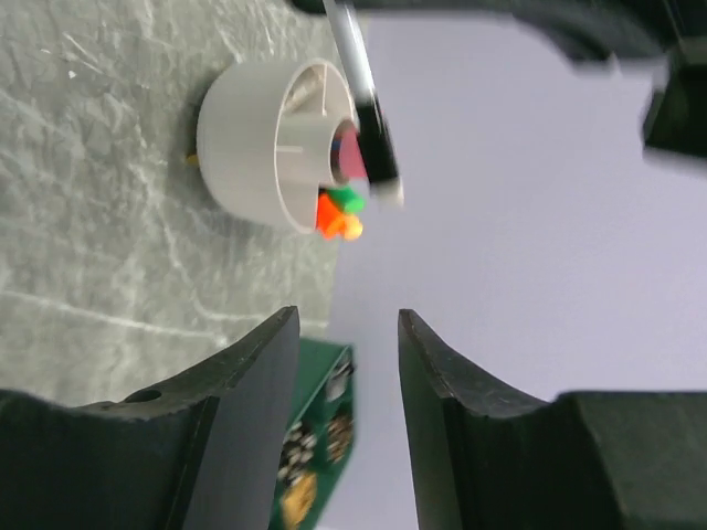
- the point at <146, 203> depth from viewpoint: 341 millimeters
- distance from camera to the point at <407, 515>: 700 millimeters
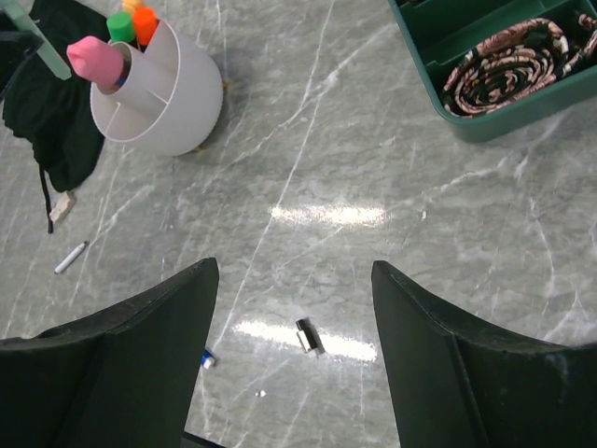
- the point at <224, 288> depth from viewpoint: 449 millimeters
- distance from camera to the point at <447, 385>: 69 millimeters
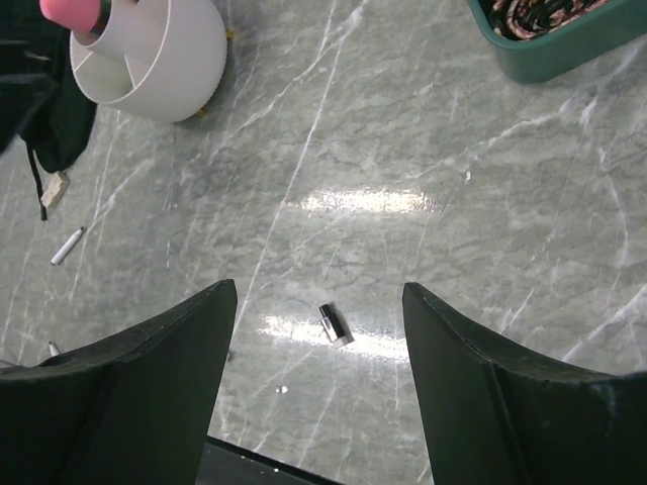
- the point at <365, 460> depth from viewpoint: 352 millimeters
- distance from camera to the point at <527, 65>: 259 millimeters
